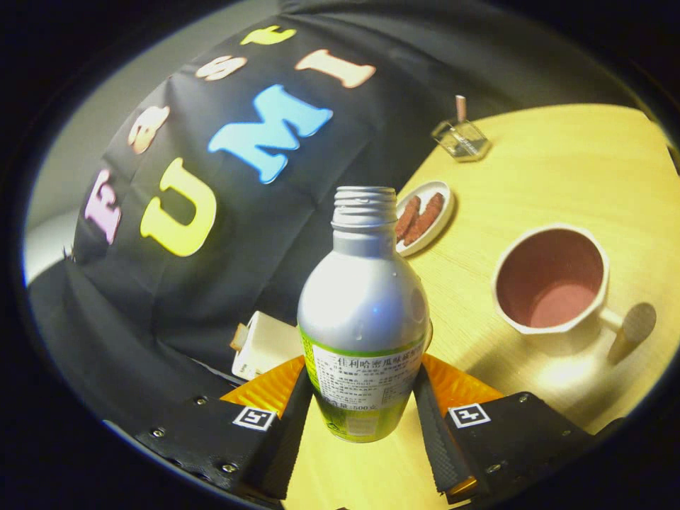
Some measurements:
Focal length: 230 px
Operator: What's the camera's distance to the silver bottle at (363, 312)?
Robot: roughly 3.3 inches
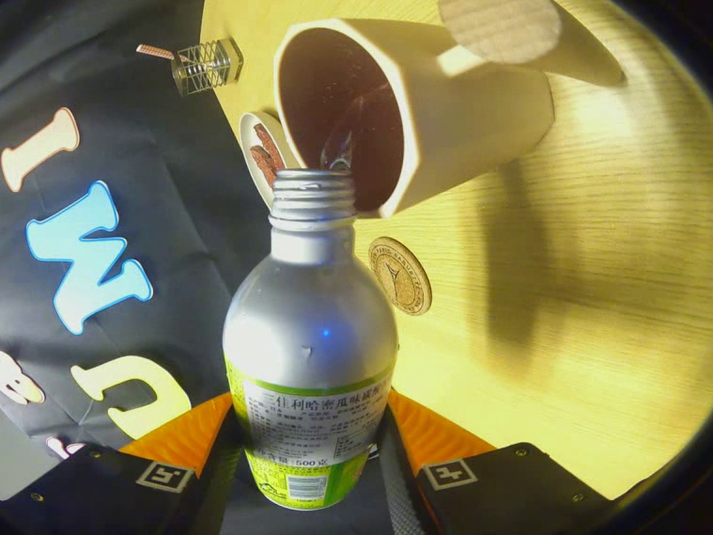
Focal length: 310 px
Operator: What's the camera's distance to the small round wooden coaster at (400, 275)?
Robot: roughly 14.6 inches
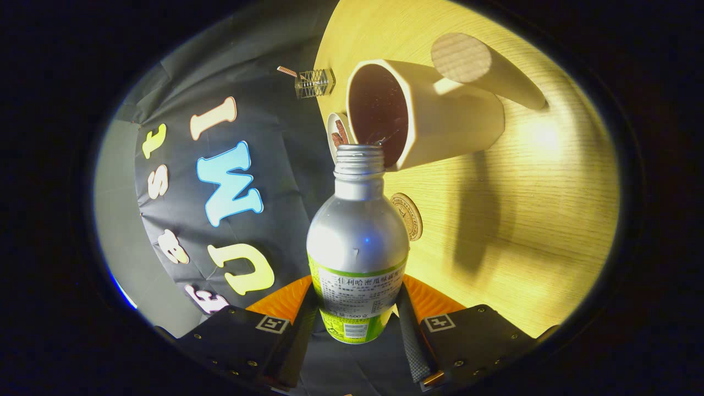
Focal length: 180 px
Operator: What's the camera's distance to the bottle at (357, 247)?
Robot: roughly 3.4 inches
